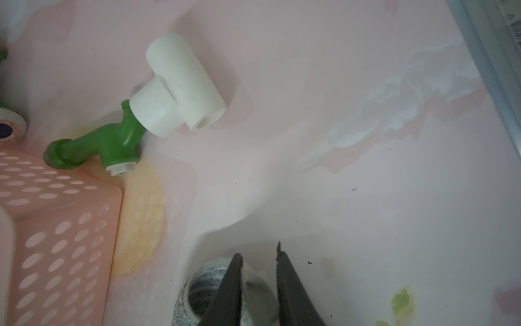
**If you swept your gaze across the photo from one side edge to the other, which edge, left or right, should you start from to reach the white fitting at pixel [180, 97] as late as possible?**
right

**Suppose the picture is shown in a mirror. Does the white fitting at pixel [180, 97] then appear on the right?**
yes

